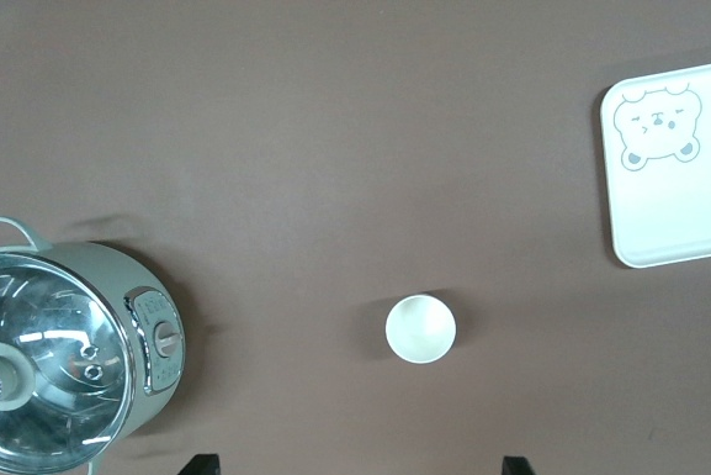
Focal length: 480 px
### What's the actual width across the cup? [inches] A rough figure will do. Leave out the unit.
3

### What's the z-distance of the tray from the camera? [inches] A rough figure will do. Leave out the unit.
22

